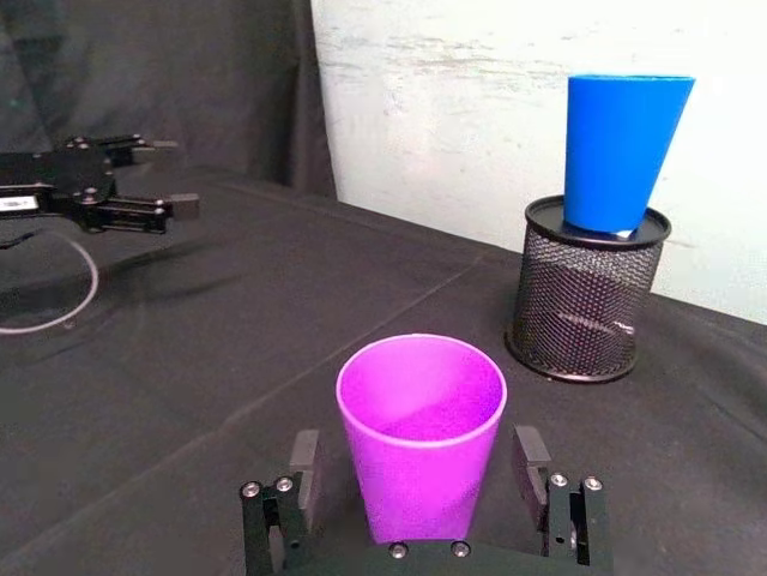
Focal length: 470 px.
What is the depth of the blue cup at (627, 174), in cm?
25.8
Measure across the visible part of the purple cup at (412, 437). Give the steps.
Actual span: about 5.1 cm
Edge pixels: (349, 441), (495, 433)
Apparent span = sqrt((495 - 349)^2 + (441 - 433)^2) = 146 px
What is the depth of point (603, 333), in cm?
28.6
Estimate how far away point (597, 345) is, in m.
0.290
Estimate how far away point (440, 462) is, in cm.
15.2
